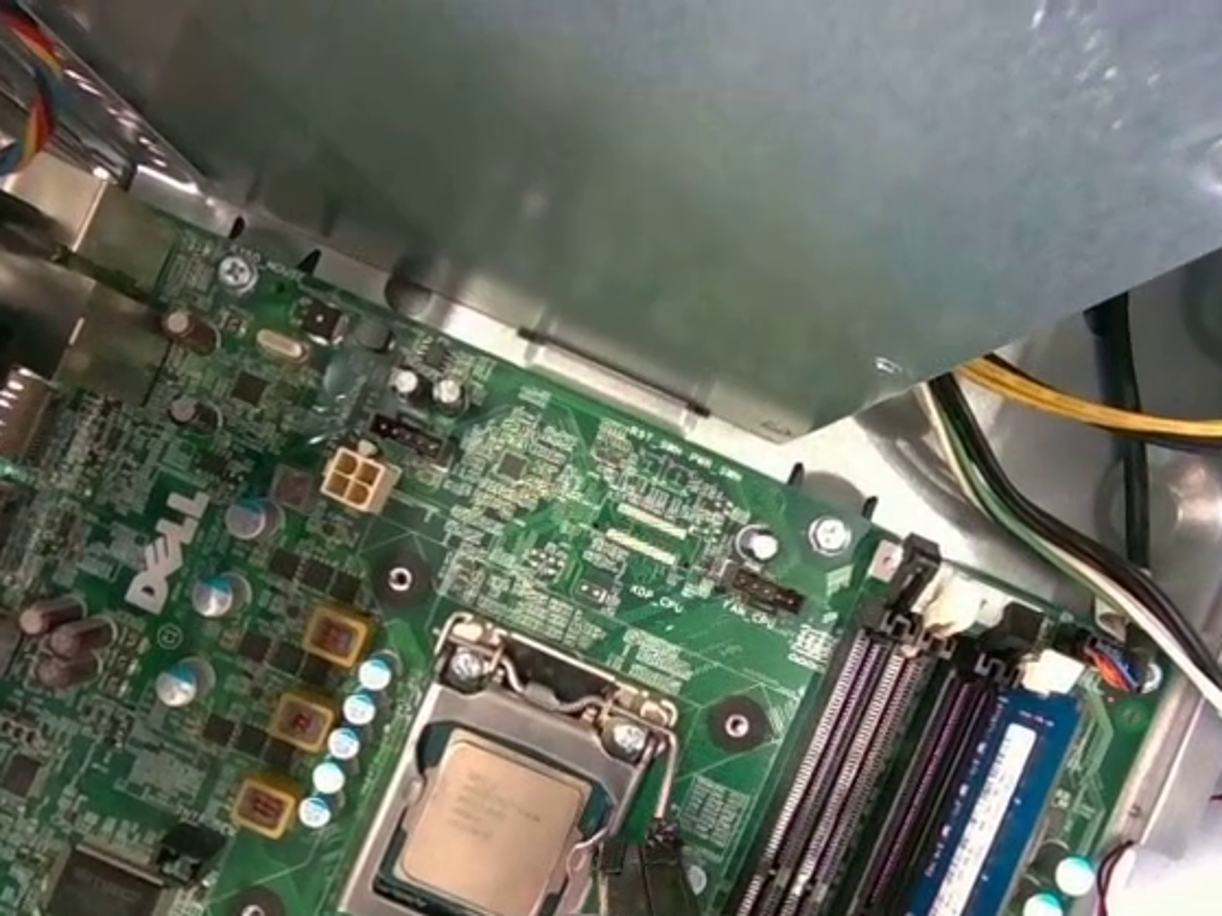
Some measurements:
the cpu at 479,816 width: 31 millimeters
the green motherboard at 551,514 depth: 179 millimeters
the blue memory module at 997,812 observed depth: 159 millimeters
the cpu at 479,816 camera depth: 172 millimeters
